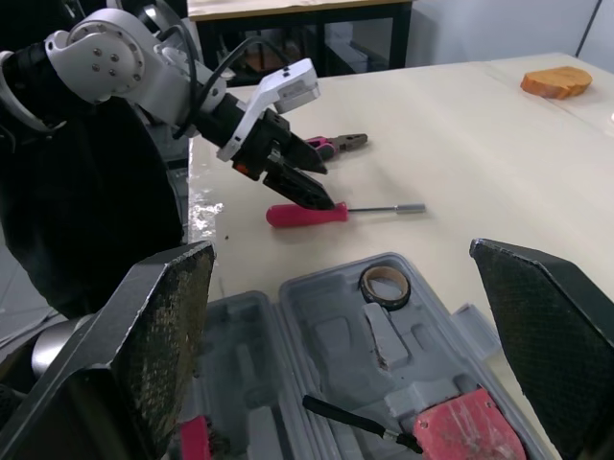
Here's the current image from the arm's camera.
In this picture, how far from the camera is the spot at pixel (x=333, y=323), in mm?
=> Approximately 300 millimetres
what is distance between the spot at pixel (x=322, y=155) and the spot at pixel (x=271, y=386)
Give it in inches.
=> Approximately 12.2 inches
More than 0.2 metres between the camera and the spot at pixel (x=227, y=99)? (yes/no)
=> Yes
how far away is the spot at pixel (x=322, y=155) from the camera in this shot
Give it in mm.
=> Approximately 488 millimetres
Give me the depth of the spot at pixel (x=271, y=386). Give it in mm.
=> Approximately 259 millimetres
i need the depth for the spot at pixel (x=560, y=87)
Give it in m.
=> Approximately 0.628 metres
